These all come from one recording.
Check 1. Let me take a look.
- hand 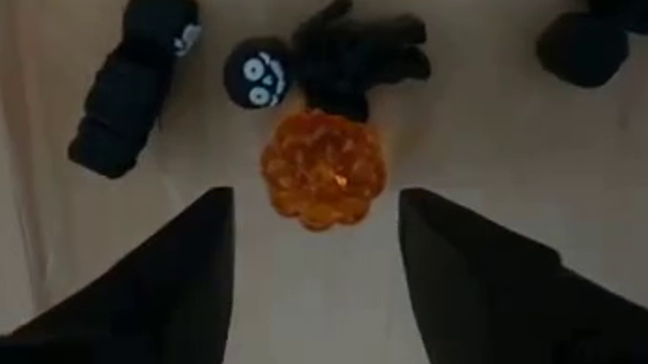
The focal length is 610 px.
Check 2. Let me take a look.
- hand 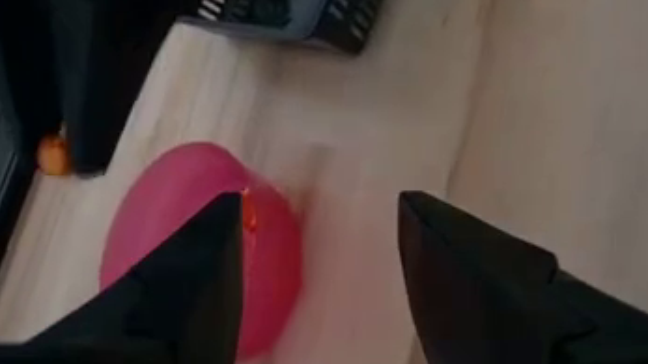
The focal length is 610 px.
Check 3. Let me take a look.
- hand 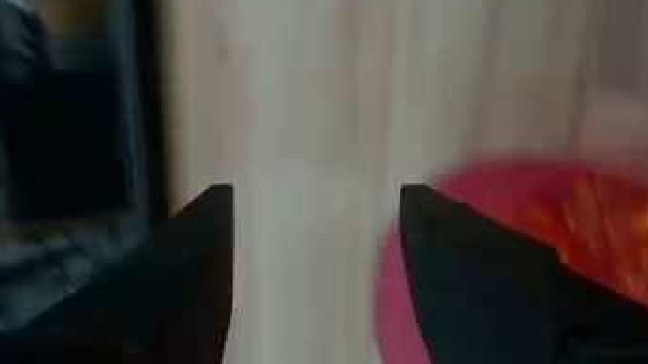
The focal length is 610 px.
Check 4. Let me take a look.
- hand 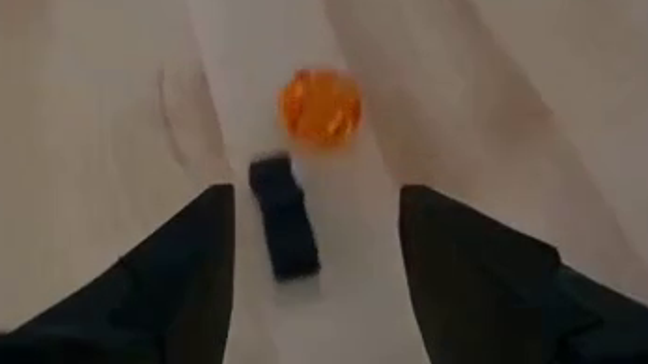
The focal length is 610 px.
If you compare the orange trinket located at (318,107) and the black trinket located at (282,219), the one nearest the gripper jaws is the black trinket.
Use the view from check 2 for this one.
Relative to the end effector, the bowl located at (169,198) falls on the left.
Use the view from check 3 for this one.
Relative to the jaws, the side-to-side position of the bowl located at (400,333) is 2.6 cm to the right.
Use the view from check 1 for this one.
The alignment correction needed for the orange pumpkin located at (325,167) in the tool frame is 0.2 cm to the left and 1.2 cm up.
